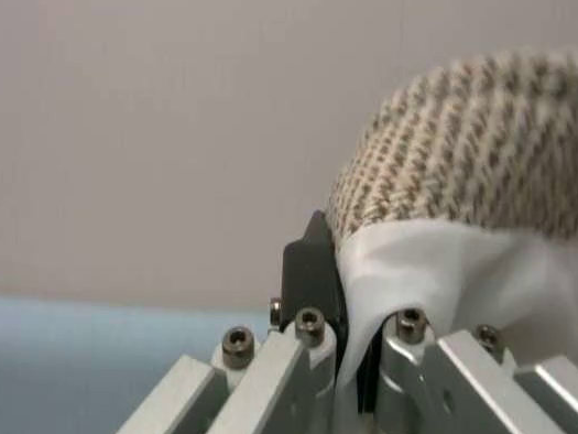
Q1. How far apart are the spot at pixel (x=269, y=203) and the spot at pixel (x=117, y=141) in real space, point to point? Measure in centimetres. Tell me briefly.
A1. Approximately 22.5 centimeters.

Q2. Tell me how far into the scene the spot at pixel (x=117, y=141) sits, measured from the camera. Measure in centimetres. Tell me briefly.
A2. About 51.3 centimeters.

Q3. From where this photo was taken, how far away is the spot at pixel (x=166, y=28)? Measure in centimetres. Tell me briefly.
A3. I'd say 51.0 centimeters.

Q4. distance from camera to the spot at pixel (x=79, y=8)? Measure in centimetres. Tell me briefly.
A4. Its depth is about 50.5 centimeters.

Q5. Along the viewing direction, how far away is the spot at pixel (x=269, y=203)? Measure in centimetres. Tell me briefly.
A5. About 52.9 centimeters from the camera.

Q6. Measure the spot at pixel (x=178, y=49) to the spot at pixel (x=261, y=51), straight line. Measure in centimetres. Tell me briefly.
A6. The distance is about 11.6 centimeters.

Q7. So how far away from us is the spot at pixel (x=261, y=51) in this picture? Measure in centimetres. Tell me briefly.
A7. 51.6 centimeters.

